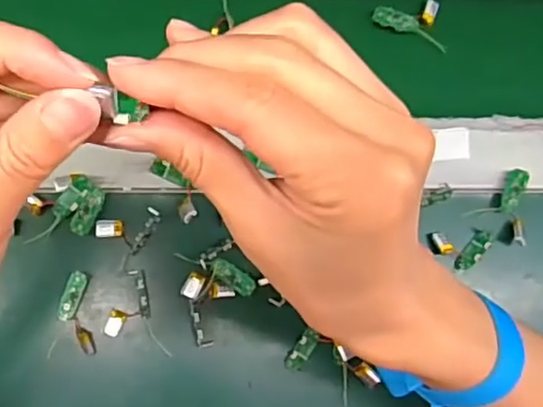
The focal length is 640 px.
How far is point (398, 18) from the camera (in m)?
0.416
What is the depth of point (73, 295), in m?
0.368
